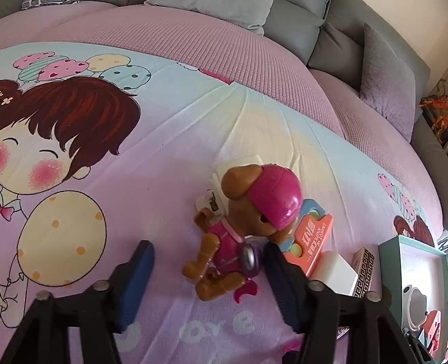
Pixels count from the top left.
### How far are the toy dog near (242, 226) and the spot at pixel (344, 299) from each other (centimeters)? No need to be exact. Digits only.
6

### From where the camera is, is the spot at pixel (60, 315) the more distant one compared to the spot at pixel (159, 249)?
no

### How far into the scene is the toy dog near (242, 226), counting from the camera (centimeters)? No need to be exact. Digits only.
10

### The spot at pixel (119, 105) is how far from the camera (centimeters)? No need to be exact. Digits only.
16

